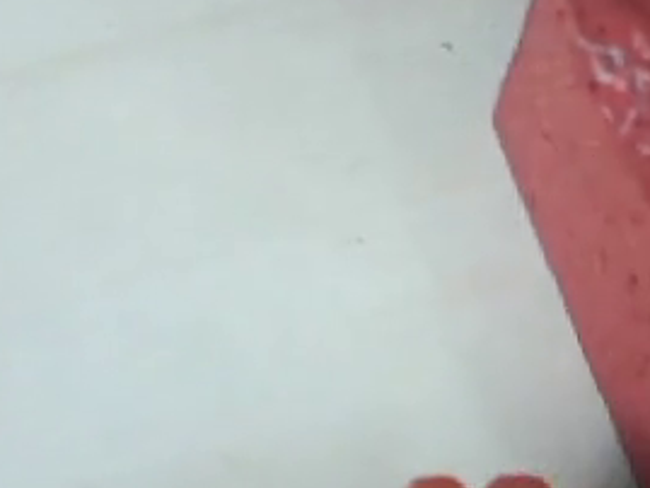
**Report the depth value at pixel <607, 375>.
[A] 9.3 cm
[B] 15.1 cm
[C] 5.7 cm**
B

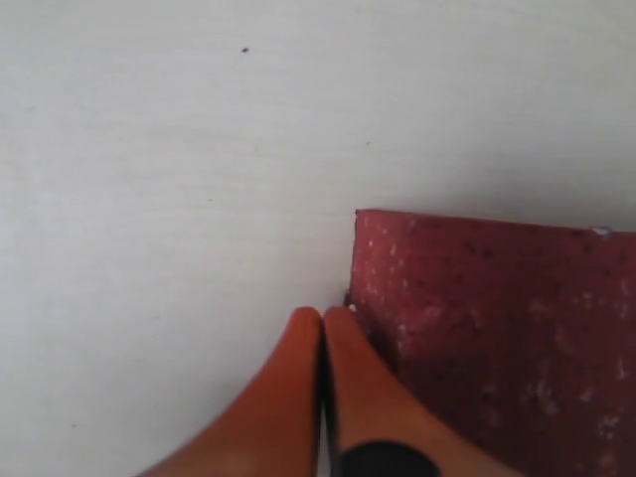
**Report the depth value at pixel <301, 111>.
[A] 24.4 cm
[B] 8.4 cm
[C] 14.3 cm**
C

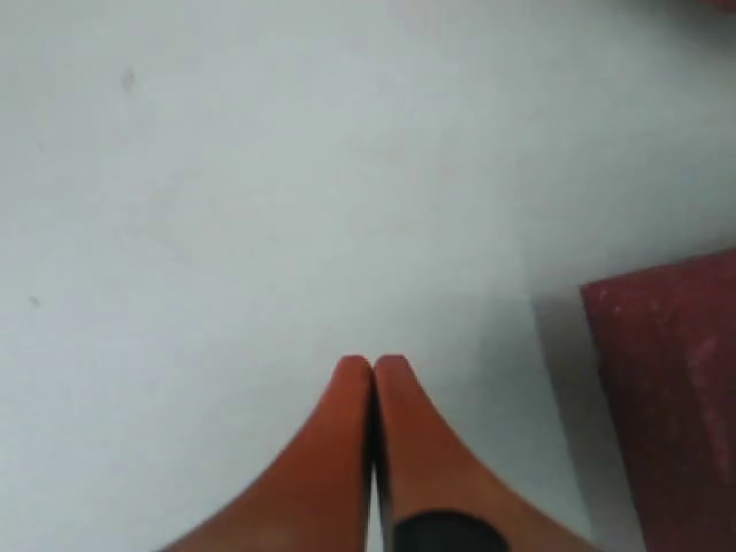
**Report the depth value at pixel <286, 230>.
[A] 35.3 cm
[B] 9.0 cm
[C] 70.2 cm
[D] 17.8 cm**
D

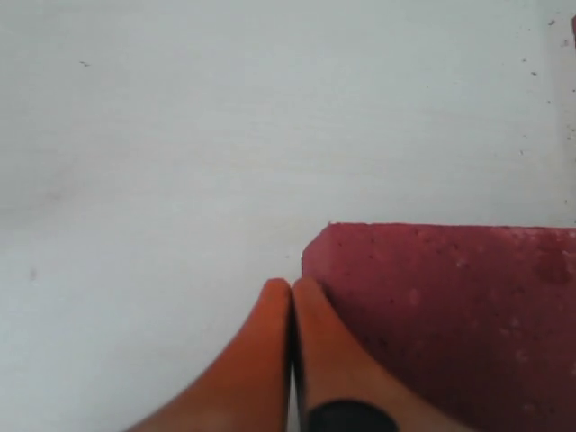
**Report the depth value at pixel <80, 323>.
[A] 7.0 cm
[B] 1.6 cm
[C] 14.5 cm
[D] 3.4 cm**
C

